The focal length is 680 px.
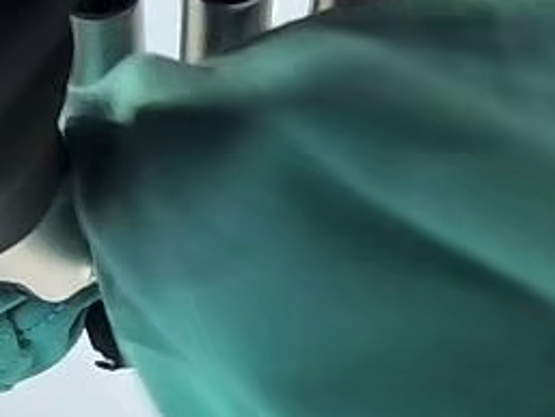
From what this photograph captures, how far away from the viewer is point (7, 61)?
0.065 m

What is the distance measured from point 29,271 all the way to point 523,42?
69 millimetres

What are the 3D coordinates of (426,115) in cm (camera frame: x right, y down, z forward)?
(1.7, -1.0, 8.5)

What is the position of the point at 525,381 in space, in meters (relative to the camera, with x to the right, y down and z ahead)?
(0.025, 0.018, 0.074)

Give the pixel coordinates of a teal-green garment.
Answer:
(515,346)

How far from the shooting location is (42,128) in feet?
0.256

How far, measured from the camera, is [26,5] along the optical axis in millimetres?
64

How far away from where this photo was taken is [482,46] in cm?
8.7

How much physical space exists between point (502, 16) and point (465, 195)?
0.022m

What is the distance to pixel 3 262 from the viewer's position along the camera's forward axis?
0.294 ft

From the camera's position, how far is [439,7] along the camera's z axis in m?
0.092

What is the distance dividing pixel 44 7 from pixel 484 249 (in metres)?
0.053

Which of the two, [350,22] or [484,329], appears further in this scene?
[350,22]

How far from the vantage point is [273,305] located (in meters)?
0.082

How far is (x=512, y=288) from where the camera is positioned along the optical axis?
7.8 cm

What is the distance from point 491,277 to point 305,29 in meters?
0.042
